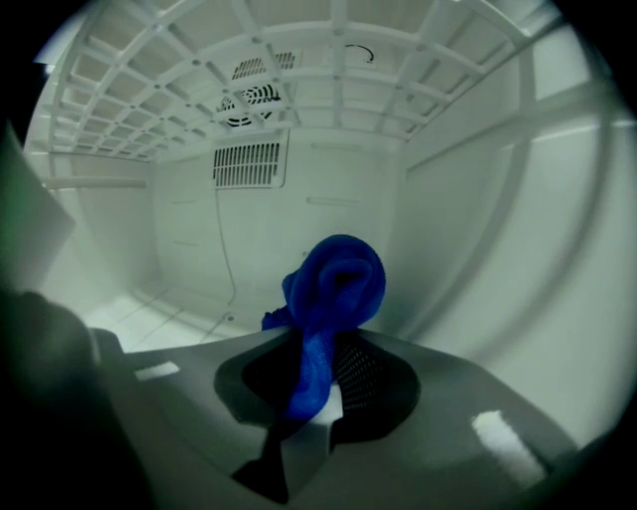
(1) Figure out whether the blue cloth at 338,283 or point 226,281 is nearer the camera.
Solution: The blue cloth at 338,283
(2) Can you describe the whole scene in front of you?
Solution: You are looking into a pale, box-like compartment with a white grid shelf overhead and slatted vents toward the back. A thin cord hangs down the back wall. Your dark grey gripper is in the foreground with a crumpled blue cloth at its centre.
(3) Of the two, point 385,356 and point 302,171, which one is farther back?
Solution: Point 302,171
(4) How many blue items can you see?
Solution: There is one blue item.
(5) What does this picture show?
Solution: It shows a bunched-up blue cloth at your gripper, inside a white compartment that looks like the inside of a fridge or freezer.
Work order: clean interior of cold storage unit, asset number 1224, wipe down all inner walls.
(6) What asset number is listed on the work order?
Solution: The asset number is 1224.
